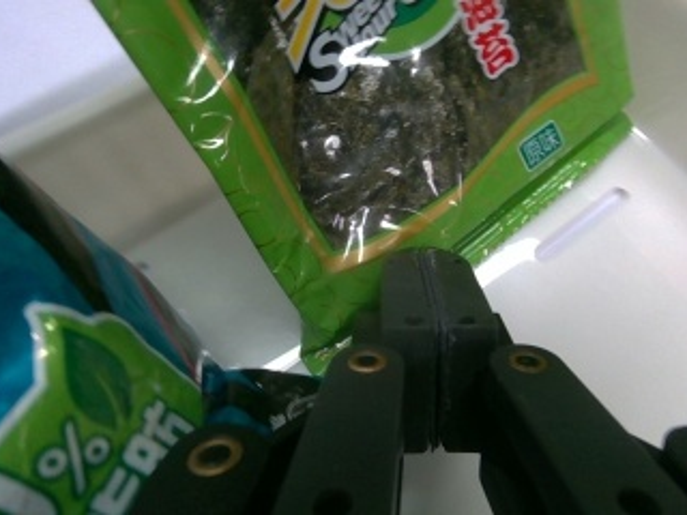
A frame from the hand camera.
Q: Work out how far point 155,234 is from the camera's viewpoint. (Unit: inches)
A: approx. 4.9 inches
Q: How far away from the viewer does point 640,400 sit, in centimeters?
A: approx. 10.4 centimeters
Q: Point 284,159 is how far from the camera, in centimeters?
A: approx. 8.8 centimeters
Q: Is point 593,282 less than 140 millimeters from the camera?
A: yes
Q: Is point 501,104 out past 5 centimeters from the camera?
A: yes
